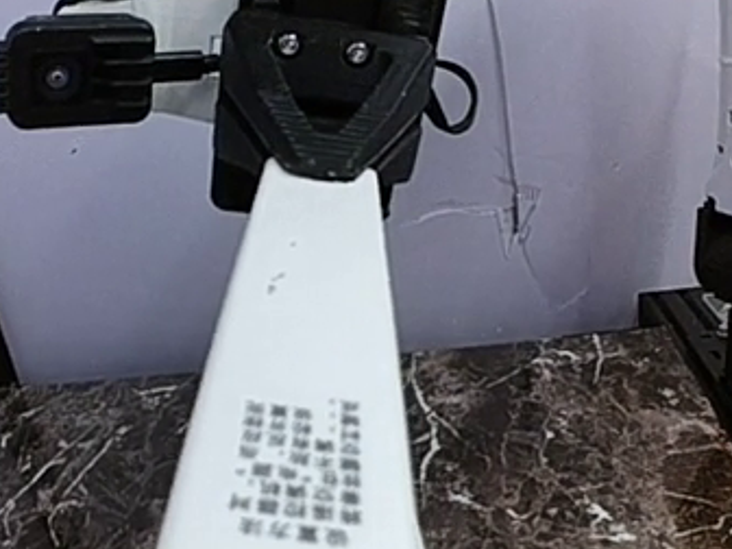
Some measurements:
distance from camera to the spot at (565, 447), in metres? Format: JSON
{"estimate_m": 0.507}

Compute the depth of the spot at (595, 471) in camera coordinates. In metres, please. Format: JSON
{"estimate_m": 0.476}

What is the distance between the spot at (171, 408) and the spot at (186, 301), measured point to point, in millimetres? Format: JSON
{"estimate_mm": 159}

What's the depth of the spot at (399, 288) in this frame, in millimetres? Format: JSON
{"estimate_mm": 753}

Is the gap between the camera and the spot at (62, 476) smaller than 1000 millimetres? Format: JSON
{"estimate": true}

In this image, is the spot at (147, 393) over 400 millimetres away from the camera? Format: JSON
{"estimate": true}

